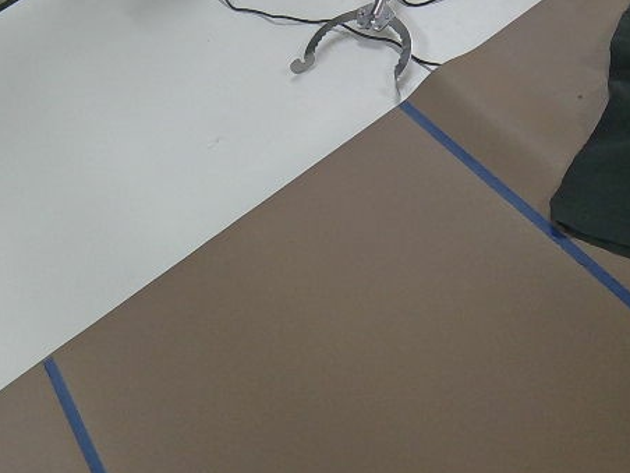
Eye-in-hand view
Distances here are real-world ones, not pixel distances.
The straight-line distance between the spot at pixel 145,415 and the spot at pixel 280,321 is 132 mm.
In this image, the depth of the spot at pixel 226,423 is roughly 519 mm.
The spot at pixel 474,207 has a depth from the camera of 557 mm.
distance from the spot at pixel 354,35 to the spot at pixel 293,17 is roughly 101 mm
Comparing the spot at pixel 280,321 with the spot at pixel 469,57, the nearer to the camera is the spot at pixel 280,321.
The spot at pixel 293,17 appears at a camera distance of 888 mm.
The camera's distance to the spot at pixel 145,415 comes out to 540 mm.
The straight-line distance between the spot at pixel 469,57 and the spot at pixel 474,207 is 175 mm.
